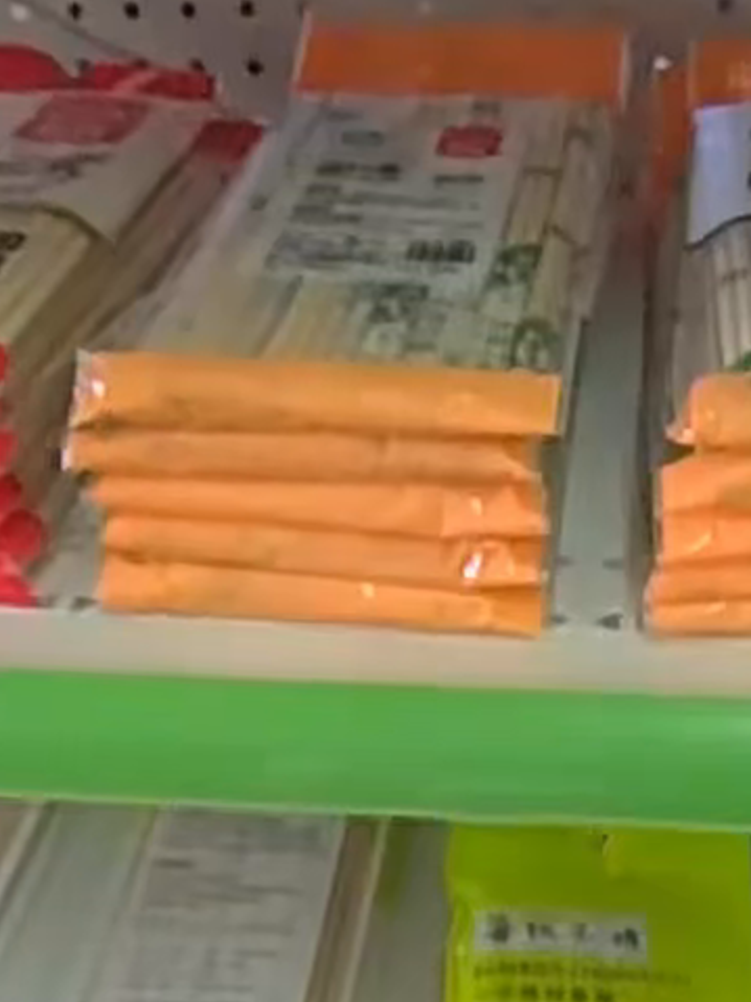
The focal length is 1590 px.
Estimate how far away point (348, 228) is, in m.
0.459
